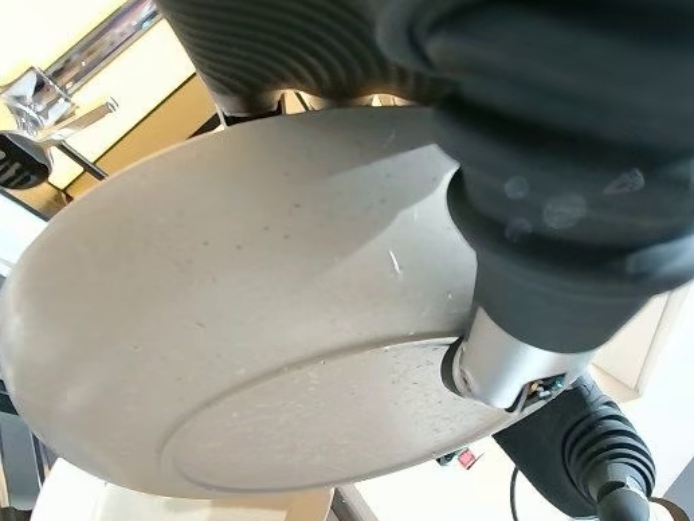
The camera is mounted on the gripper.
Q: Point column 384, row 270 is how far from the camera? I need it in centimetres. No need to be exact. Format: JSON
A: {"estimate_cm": 9}
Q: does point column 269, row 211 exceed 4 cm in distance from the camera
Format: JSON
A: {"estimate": true}
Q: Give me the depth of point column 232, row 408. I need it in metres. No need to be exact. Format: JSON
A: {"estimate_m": 0.11}
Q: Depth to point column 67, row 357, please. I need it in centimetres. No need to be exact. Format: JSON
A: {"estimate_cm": 9}
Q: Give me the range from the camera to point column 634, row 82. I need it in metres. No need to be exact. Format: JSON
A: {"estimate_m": 0.04}
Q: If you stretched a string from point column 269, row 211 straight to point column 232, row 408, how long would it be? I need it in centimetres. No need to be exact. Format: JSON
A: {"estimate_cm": 5}
